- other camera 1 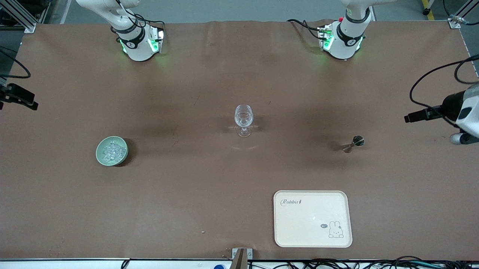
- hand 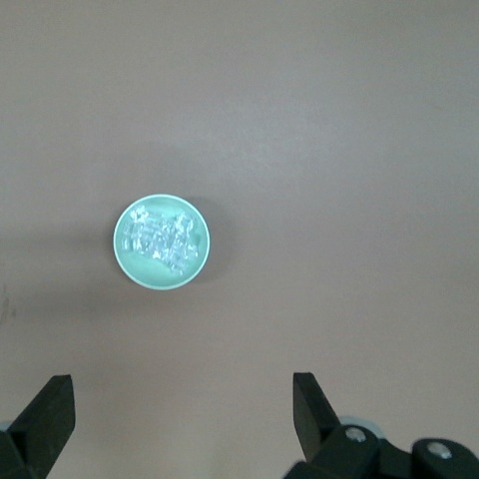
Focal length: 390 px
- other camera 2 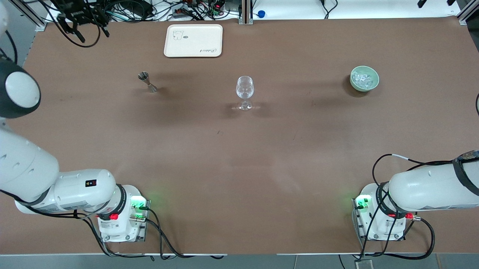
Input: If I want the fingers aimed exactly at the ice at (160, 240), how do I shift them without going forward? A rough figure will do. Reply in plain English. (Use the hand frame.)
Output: Move 55 millimetres left and 13 millimetres up to align with the ice at (160, 240).
